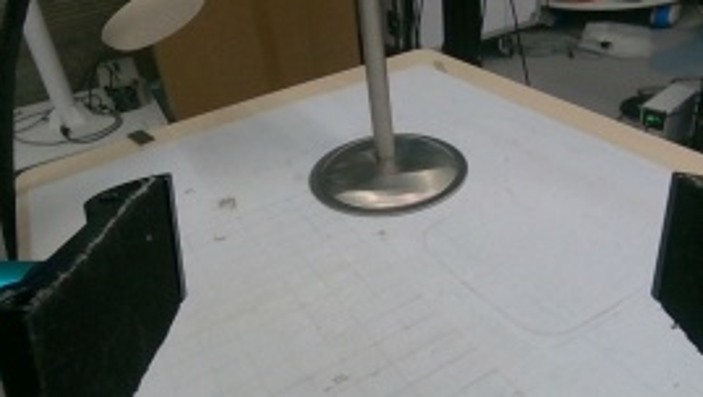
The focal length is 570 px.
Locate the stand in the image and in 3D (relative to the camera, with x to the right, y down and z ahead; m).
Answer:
(388, 173), at (0.034, -0.023, 0.521)

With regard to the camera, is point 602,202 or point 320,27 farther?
point 320,27

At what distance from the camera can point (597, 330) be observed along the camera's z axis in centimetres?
34.6

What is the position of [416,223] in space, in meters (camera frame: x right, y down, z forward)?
(0.053, 0.020, 0.462)

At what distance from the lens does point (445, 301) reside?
0.383 metres

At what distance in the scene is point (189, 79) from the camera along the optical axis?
2.060 meters

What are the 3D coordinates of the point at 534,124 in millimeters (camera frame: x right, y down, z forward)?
(189, -77, 583)

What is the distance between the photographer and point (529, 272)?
1.298 ft

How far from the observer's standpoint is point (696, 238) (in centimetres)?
8.0

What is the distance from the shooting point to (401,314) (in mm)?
377

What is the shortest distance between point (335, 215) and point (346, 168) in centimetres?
7.1

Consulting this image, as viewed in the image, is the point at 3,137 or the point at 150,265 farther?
the point at 3,137

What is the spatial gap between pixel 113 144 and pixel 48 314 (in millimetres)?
663

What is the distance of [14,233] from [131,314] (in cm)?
50.0

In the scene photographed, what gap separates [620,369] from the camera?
320 millimetres

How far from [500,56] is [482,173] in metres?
2.547

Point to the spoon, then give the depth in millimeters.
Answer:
(158,6), 498 millimeters

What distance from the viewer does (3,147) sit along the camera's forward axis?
46.4 centimetres

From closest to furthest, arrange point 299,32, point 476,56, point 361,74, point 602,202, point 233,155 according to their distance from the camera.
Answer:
point 602,202, point 233,155, point 361,74, point 476,56, point 299,32
